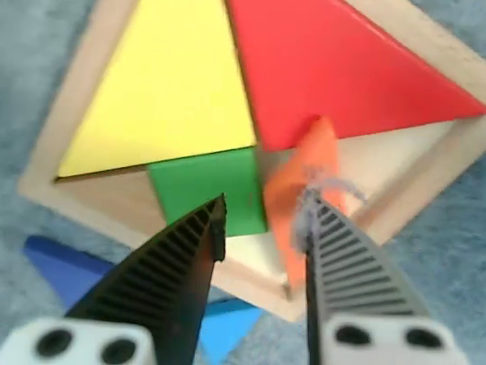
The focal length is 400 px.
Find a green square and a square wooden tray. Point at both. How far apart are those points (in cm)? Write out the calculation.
Green square: pixel (207, 190), depth ≈ 13.8 cm
Square wooden tray: pixel (454, 59), depth ≈ 11.6 cm
Gap across the image ≈ 8.2 cm
Depth gap = 13.8 - 11.6 = 2.2 cm
Distance = √(gap across the image² + depth gap²) = √(8.2² + 2.2²) = 8.5 cm
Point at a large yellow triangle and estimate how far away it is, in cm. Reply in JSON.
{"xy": [166, 77], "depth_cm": 12.0}
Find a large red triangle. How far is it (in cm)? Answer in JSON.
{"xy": [328, 50], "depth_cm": 11.4}
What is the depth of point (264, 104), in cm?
12.2
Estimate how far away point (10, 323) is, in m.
0.191
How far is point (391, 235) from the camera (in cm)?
14.7
